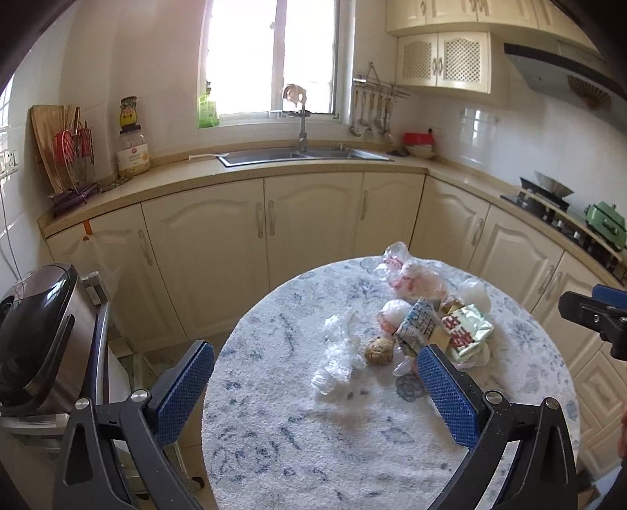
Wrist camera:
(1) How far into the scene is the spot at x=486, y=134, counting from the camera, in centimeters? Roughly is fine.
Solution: 116 centimeters.
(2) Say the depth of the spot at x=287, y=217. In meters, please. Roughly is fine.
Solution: 1.08 meters.
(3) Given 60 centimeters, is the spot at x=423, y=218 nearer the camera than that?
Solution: No.
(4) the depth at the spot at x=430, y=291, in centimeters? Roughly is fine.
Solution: 42 centimeters.
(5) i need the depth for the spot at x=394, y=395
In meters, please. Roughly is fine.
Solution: 0.29 meters.
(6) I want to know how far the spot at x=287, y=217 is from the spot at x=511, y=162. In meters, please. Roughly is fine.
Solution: 1.45 meters.
